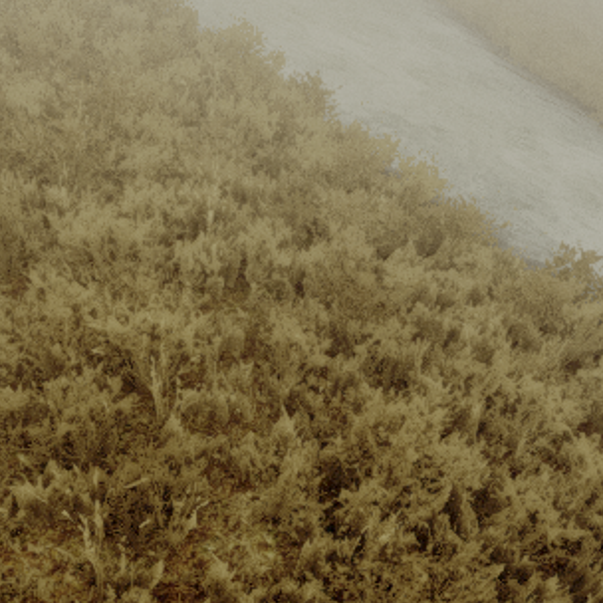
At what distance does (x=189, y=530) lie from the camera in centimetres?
354

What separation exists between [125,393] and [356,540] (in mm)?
1869

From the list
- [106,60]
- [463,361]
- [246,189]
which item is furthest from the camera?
[106,60]

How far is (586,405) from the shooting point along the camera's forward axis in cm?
518

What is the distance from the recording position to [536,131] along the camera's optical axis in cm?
1234

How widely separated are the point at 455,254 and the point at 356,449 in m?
3.44

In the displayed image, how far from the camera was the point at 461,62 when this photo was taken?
14831mm

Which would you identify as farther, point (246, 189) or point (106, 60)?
point (106, 60)

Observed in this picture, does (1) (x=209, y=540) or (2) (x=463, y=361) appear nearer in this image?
(1) (x=209, y=540)

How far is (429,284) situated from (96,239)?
2.82 meters

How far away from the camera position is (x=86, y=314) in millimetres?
3982

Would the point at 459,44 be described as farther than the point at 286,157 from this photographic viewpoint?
Yes

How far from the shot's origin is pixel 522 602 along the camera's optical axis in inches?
128

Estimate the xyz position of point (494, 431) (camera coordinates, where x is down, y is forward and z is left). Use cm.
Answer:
(98, 452, -145)

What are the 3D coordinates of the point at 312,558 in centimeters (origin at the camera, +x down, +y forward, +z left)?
(145, 340, -7)

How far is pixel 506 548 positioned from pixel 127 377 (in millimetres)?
2669

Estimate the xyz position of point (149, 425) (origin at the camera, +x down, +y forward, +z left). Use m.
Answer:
(0.82, 4.12, 0.95)

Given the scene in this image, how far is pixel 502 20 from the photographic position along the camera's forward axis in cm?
1727

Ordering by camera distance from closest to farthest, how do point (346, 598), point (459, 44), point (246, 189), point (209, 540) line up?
1. point (346, 598)
2. point (209, 540)
3. point (246, 189)
4. point (459, 44)

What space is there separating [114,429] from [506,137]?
9.93m

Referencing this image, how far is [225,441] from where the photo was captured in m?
3.93

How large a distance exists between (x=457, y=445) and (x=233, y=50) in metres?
6.95

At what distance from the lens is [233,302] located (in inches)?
213
